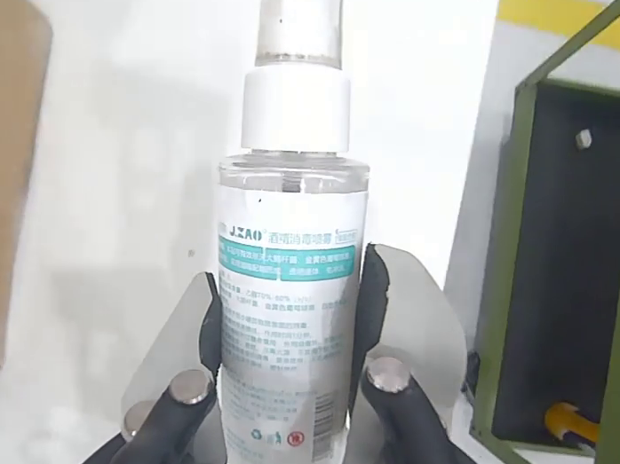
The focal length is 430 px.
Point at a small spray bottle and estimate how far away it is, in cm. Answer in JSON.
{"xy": [293, 200], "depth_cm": 9.9}
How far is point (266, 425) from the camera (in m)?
0.118
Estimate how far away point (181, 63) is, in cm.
27.1
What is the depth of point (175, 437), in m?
0.078
